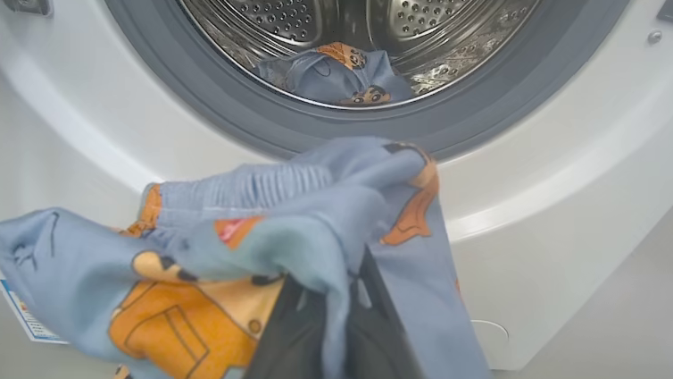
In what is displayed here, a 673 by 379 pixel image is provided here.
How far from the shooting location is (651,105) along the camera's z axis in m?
0.29

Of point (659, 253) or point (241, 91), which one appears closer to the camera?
point (241, 91)

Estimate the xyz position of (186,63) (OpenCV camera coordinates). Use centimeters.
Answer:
(-9.7, -8.1, 27.8)

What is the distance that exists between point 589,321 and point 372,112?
20.11 inches

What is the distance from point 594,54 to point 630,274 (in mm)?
592

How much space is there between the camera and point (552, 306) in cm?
44.3

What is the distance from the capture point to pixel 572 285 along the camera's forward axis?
1.379ft

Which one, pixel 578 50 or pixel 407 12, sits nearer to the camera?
pixel 578 50

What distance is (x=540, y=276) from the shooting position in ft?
1.34

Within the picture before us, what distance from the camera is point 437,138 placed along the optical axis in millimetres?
322

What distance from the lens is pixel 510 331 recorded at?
1.546 feet

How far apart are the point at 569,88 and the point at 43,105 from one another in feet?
1.16

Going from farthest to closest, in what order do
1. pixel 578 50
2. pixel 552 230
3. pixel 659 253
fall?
pixel 659 253 → pixel 552 230 → pixel 578 50

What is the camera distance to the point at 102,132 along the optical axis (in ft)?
0.99

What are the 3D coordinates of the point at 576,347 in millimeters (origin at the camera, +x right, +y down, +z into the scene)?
(330, 218, 594)

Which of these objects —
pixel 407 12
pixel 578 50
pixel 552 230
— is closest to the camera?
pixel 578 50

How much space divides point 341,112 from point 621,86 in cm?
20.4

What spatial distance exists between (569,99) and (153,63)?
28.4 cm

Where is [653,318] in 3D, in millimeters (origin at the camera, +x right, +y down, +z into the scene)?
(490, 200, 657)

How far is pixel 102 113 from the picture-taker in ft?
0.97

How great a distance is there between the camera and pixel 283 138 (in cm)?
31.9

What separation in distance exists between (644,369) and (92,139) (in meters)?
0.71

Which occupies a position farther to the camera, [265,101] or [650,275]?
[650,275]
